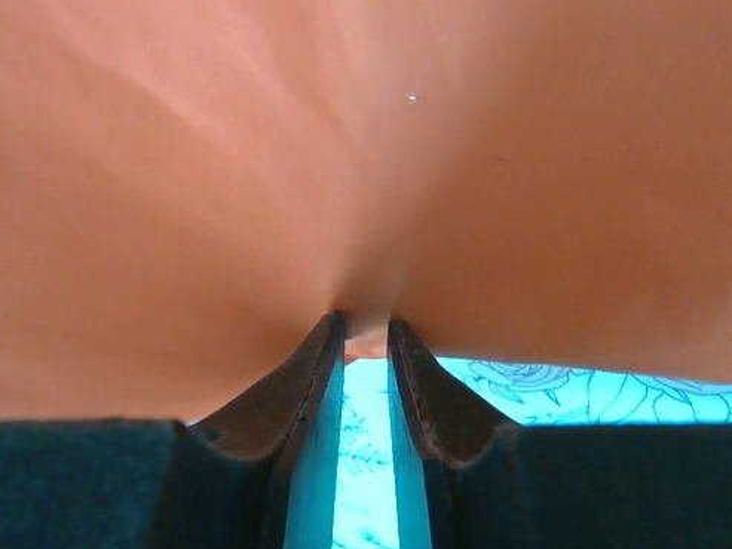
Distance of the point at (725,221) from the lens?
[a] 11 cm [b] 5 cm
a

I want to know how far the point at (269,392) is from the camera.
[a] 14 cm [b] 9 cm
b

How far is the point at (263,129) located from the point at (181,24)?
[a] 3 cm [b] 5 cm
a

